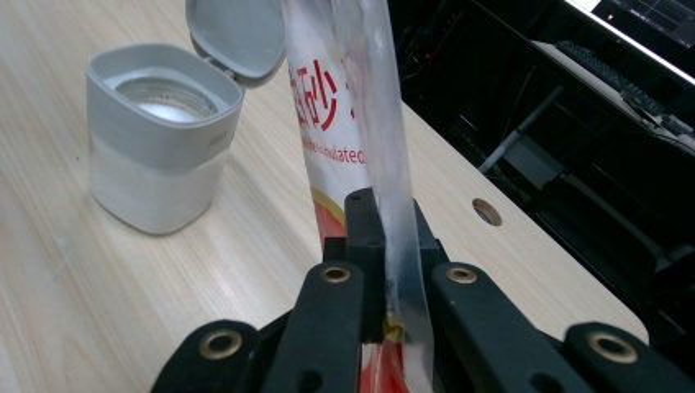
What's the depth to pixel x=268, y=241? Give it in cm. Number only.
29.1
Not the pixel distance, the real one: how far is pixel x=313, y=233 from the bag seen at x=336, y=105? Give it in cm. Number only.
20.7
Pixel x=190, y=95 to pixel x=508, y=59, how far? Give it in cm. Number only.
182.5
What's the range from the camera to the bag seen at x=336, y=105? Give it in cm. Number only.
12.5
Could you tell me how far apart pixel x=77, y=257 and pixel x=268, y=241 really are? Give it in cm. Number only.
12.5
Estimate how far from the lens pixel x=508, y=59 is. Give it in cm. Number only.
171.7
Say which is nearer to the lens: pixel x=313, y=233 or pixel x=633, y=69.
pixel x=313, y=233
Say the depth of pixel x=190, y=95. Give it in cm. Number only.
24.4
